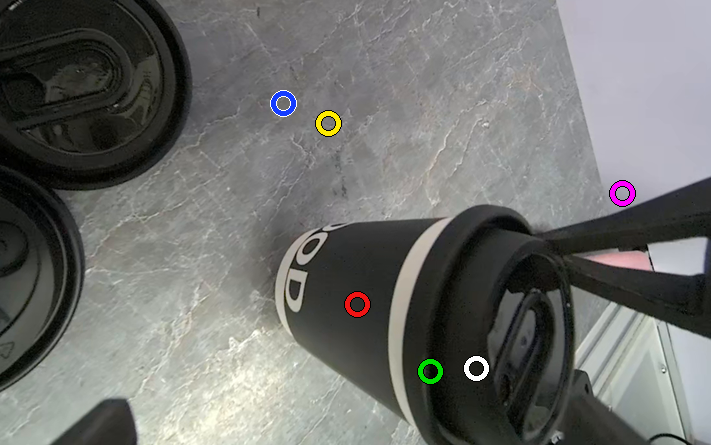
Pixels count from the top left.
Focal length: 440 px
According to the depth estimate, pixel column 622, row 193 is 51.9 cm from the camera.
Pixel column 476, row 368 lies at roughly 13.8 cm from the camera.
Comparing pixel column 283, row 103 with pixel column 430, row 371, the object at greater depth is pixel column 283, row 103.
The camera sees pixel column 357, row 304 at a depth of 17.3 cm.
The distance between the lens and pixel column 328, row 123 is 27.8 cm.
